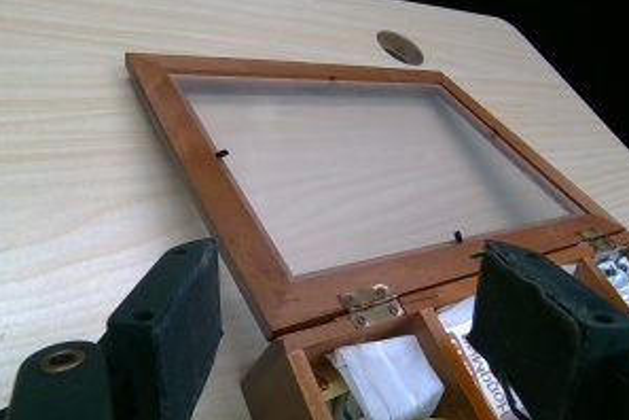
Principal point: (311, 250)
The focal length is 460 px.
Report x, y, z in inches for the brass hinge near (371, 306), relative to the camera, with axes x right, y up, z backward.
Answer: (0.9, -0.8, -7.0)
